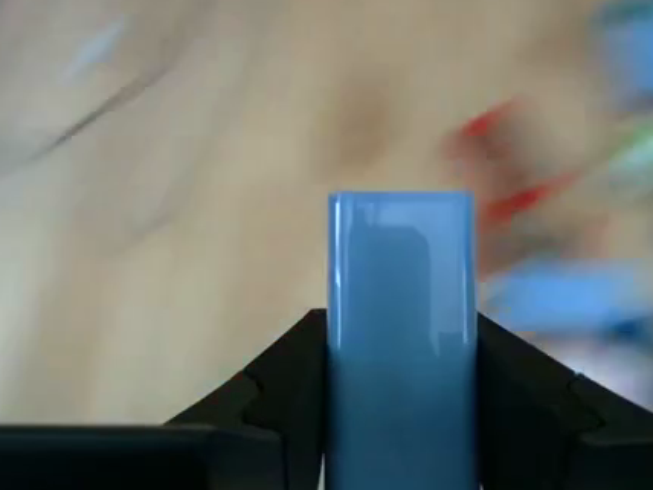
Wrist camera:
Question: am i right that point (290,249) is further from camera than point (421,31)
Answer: no

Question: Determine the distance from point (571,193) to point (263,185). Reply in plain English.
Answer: Somewhere around 17.9 cm.

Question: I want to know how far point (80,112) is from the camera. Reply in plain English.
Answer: Around 30.8 cm.

